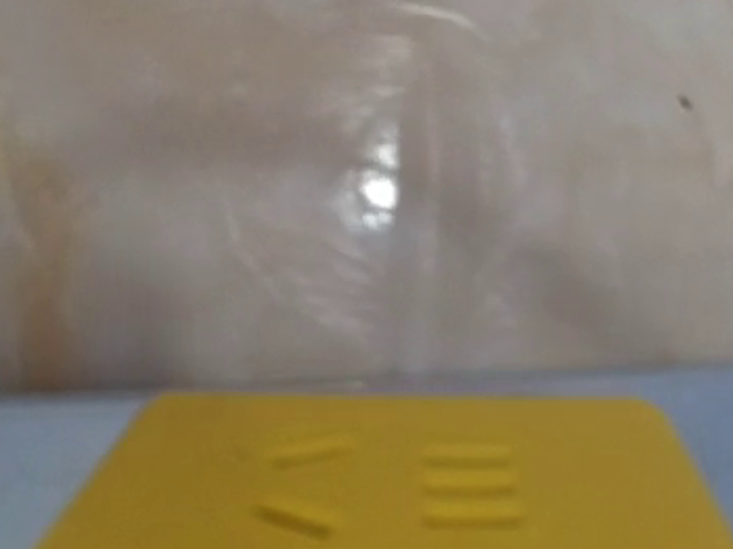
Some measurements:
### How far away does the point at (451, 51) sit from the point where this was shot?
169 millimetres

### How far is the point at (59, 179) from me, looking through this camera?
162 millimetres

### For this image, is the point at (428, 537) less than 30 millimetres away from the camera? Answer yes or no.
no

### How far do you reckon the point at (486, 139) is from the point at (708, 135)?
39 millimetres

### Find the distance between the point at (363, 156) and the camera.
168 millimetres

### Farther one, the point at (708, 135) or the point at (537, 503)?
the point at (708, 135)

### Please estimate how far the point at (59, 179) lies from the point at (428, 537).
100 millimetres

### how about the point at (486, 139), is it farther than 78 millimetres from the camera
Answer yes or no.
yes

